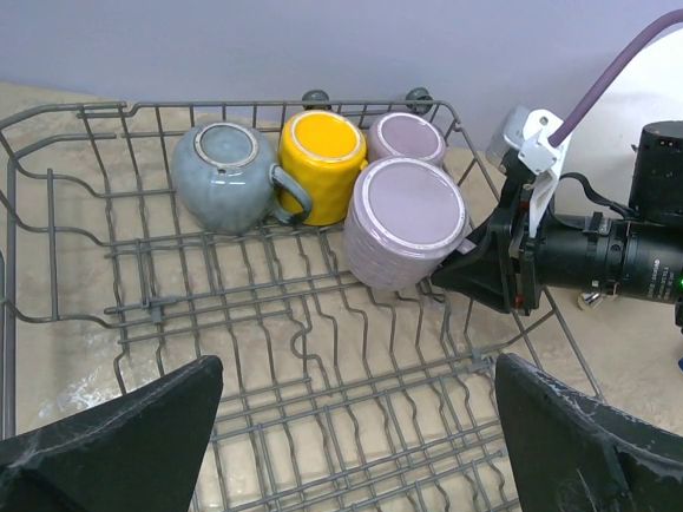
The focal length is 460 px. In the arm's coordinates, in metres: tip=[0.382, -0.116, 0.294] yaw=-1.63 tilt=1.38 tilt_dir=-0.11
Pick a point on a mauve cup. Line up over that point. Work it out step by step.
Mauve cup: at (407, 212)
Where the gripper would land: (282, 483)
Error right in the picture ≈ 0.071 m
Error up in the picture ≈ 0.197 m
Picture right, in the arm's axes = (cos(yaw), sin(yaw)) = (cos(-1.63), sin(-1.63)) = (-0.059, -0.998)
Picture up, in the arm's axes = (-sin(yaw), cos(yaw)) = (0.998, -0.059)
Move = error right × picture right + error up × picture up = 0.071 × (-0.059, -0.998) + 0.197 × (0.998, -0.059) = (0.192, -0.082) m
New position = tip + move = (0.382, -0.116) + (0.192, -0.082) = (0.574, -0.198) m
Length of the move = √(0.192² + (-0.082)²) = 0.209 m
Already lined up (within 0.02 m)? 0.209 ≥ 0.02, so no
